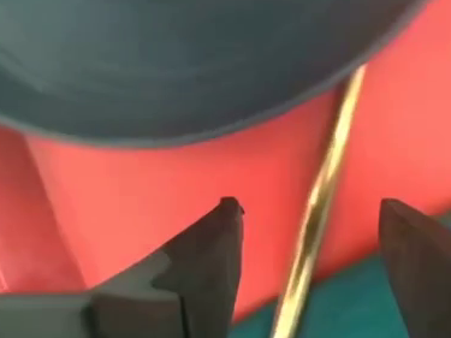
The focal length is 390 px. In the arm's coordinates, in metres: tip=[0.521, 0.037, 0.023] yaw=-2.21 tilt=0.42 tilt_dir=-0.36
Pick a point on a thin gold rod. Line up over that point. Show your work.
Thin gold rod: pixel (322, 191)
Going straight down, the gripper lands at: (312, 220)
Gap right in the picture ≈ 0.003 m
Gap up in the picture ≈ 0.010 m
Picture right, in the arm's axes = (cos(yaw), sin(yaw)) = (cos(-2.21), sin(-2.21)) = (-0.597, -0.803)
Picture up, in the arm's axes = (-sin(yaw), cos(yaw)) = (0.803, -0.597)
Move = gap right · picture right + gap up · picture up = 0.003 · (-0.597, -0.803) + 0.010 · (0.803, -0.597) = (0.006, -0.008) m
Target = tip + move = (0.521, 0.037) + (0.006, -0.008) = (0.527, 0.029) m
Length of the move = √(0.006² + (-0.008)²) = 0.010 m
Already lined up (within 0.02 m)? 0.010 < 0.02, so yes
